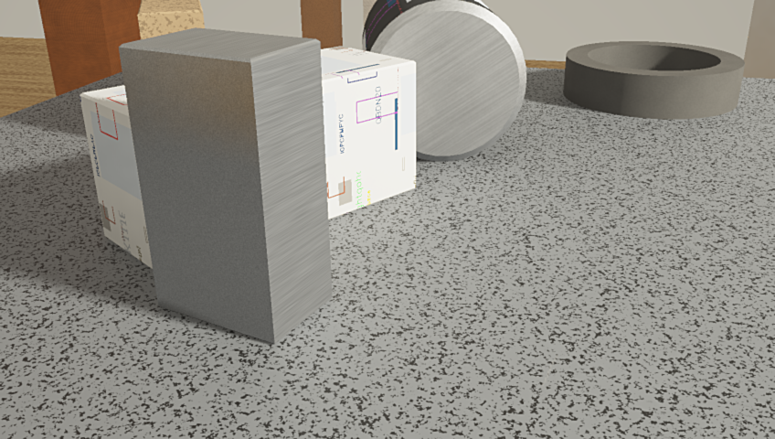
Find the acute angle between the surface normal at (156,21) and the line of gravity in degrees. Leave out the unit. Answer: 90
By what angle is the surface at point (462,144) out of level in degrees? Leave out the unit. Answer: 90
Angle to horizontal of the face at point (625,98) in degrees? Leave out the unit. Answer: 90
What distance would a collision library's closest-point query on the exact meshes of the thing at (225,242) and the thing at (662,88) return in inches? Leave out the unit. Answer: 9.9
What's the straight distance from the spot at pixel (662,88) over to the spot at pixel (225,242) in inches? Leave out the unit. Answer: 11.4
